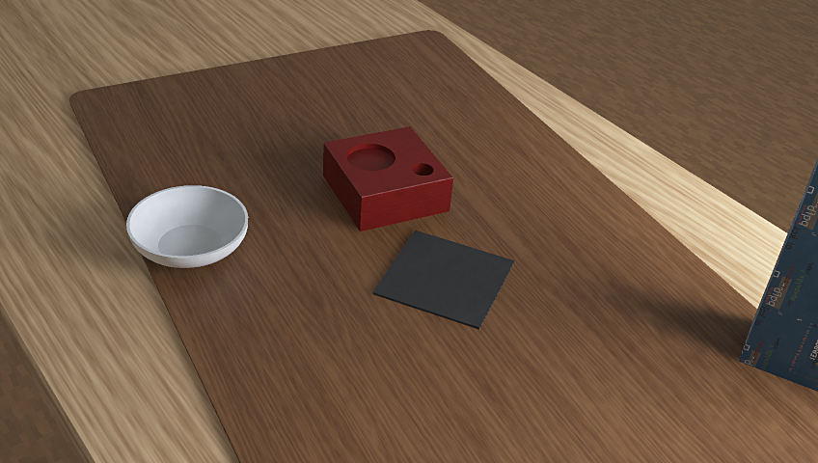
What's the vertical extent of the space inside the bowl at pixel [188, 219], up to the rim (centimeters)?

2

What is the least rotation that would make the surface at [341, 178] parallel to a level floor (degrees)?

89

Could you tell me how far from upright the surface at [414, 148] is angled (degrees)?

90

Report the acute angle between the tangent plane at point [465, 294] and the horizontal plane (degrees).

0

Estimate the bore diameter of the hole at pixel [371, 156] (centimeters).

4

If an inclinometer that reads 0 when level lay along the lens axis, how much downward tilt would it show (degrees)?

38

